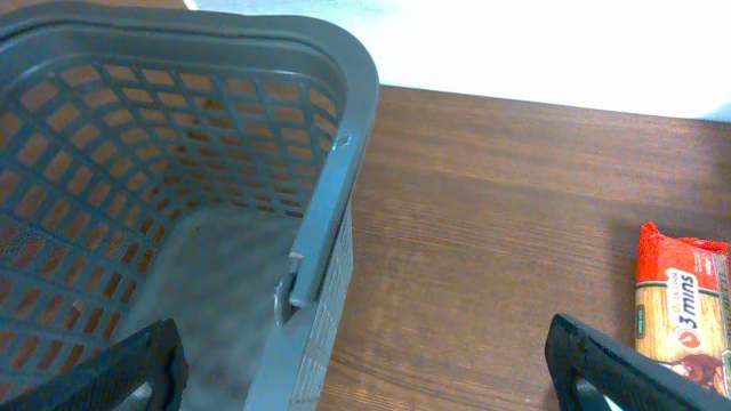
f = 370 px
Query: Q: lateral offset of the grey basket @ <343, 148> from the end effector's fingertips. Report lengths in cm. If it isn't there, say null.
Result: left by 1.1
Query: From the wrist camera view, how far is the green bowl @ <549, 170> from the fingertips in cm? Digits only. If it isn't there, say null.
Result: null
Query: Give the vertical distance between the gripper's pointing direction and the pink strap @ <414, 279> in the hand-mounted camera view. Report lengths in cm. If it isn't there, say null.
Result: null
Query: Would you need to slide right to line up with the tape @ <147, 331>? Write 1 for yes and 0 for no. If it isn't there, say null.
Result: null
